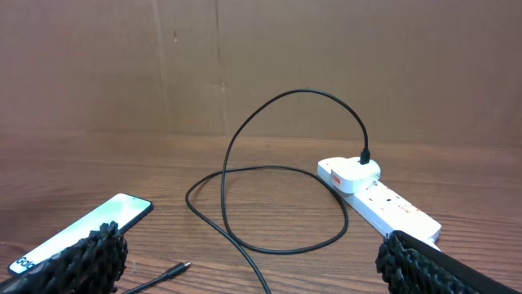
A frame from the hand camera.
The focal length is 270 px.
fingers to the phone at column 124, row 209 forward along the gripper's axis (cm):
24
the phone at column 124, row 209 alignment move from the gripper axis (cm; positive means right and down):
(-20, 18)
